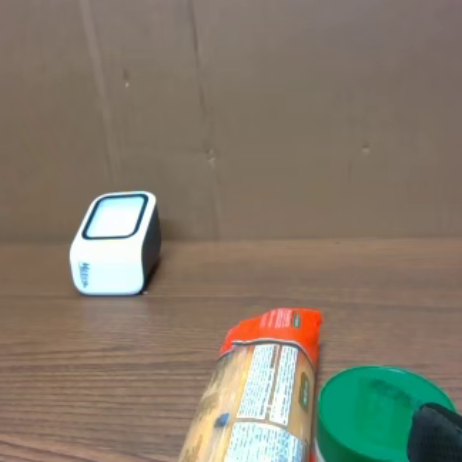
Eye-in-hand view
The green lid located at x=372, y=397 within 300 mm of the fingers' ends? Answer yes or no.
Yes
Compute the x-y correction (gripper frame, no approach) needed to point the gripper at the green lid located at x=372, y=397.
Right by 93 mm, down by 94 mm
